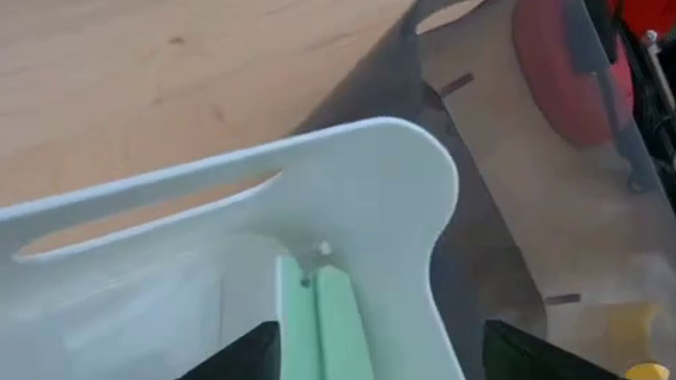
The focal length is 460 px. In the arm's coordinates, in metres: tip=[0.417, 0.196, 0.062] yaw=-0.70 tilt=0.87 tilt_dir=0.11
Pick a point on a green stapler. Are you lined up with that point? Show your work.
Green stapler: at (332, 368)
Where the gripper would land if it went straight down: (344, 338)
Error right in the image ≈ -0.004 m
Error up in the image ≈ -0.007 m
Image right, in the arm's axes = (cos(yaw), sin(yaw)) = (cos(-0.70), sin(-0.70)) = (0.765, -0.644)
Image up, in the arm's axes = (-sin(yaw), cos(yaw)) = (0.644, 0.765)
Move = error right × image right + error up × image up = -0.004 × (0.765, -0.644) + (-0.007) × (0.644, 0.765) = (-0.008, -0.003) m
Target = tip + move = (0.417, 0.196) + (-0.008, -0.003) = (0.409, 0.193) m
Distance to move = √((-0.008)² + (-0.003)²) = 0.009 m
Lined up (within 0.02 m)? 0.009 < 0.02, so yes
